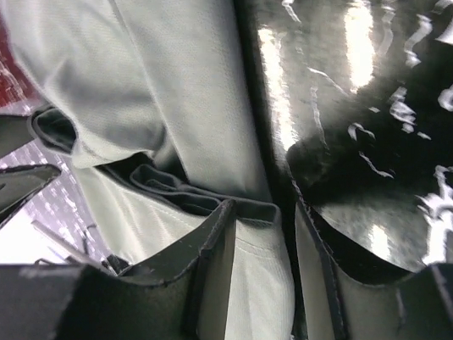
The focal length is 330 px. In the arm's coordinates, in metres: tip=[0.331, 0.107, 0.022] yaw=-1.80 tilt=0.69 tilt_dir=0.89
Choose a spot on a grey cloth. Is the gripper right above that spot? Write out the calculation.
Grey cloth: at (126, 42)
Where the gripper would land: (283, 191)
Offset right in the image ≈ -0.082 m
Offset up in the image ≈ 0.061 m
Image right, in the arm's axes = (cos(yaw), sin(yaw)) = (cos(-1.80), sin(-1.80)) = (-0.227, -0.974)
Image up, in the arm's axes = (-sin(yaw), cos(yaw)) = (0.974, -0.227)
Move = offset right × image right + offset up × image up = -0.082 × (-0.227, -0.974) + 0.061 × (0.974, -0.227) = (0.078, 0.066) m
Target = tip + move = (0.331, 0.107) + (0.078, 0.066) = (0.409, 0.173) m
Distance to move = √(0.078² + 0.066²) = 0.102 m
Lined up (within 0.02 m)? 0.102 ≥ 0.02, so no
